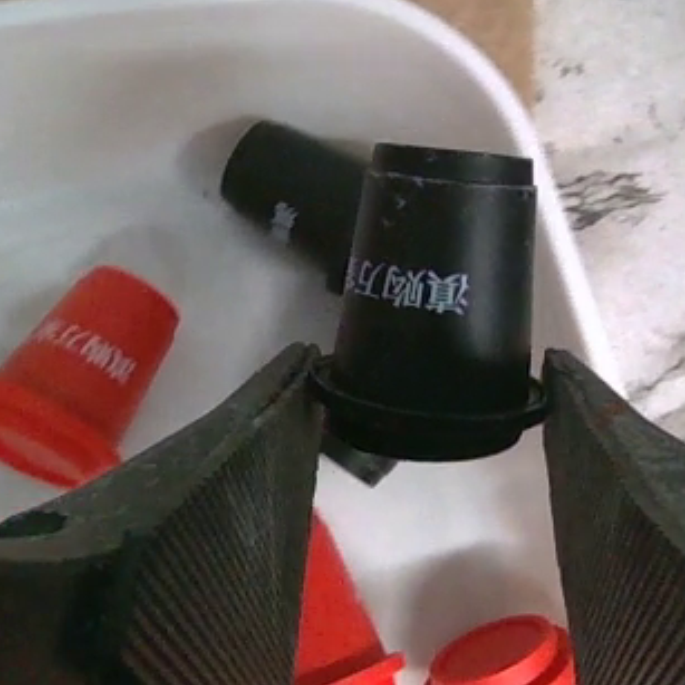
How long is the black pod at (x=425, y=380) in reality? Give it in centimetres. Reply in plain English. Probably 4.2 centimetres.
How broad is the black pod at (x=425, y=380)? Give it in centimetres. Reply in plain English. Best guess: 2.6 centimetres.
